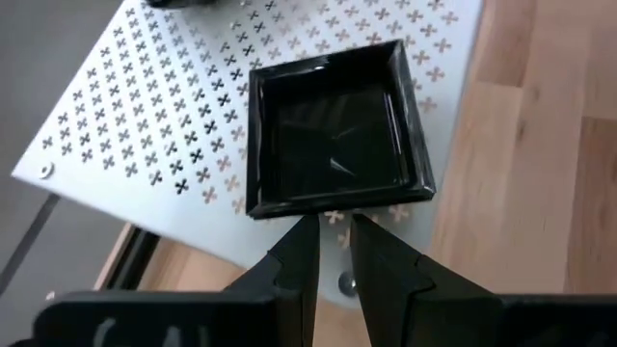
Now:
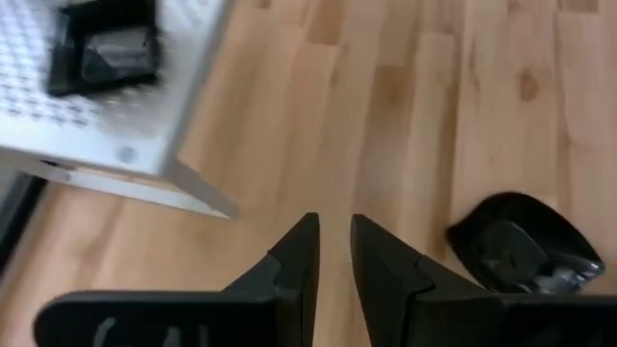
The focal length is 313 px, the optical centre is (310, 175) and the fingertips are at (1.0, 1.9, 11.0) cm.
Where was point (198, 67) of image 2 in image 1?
[446, 156]
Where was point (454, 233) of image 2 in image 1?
out of view
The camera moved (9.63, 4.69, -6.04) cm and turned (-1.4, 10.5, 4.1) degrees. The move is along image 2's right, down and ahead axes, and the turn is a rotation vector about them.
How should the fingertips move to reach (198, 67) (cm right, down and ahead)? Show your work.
Same point in image 1: (446, 156)
Lens distortion: small
With the camera's turn undone = (446, 156) rotated by (1.4, -10.5, -4.1) degrees = (381, 142)
Parallax in x = 381 - 198 = 183 px
Pixels from centre = 381 - 310 = 71 px
Depth = (focal length * move right - pixels from centre * move ahead) / parallax = (313 * 9.63 - 71 * (-6.04)) / 183 = (3014.19 - (-428.84)) / 183 = 3443.03 / 183 = 18.8 cm
Right of the camera = (x - centre x) * depth / focal length = (198 - 310) * 18.8 / 313 = -6.7 cm
Down from the camera = (y - centre y) * depth / focal length = (67 - 175) * 18.8 / 313 = -6.5 cm
From the fingertips = (right, down, depth) - fingertips = (-6.7, -6.5, 18.8) - (1.0, 1.9, 11.0) = (-7.7, -8.4, 7.8) cm
Between the fingers? no
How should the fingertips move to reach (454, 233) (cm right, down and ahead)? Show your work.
Same point in image 1: out of view, so can't triangulate
Depth ~ 25.3 cm
Right of the camera = (x - centre x) * depth / focal length = (454 - 310) * 25.3 / 313 = 11.6 cm
Down from the camera = (y - centre y) * depth / focal length = (233 - 175) * 25.3 / 313 = 4.7 cm
From the fingertips = (right, down, depth) - fingertips = (11.6, 4.7, 25.3) - (1.0, 1.9, 11.0) = (10.6, 2.8, 14.3) cm
Between the fingers? no
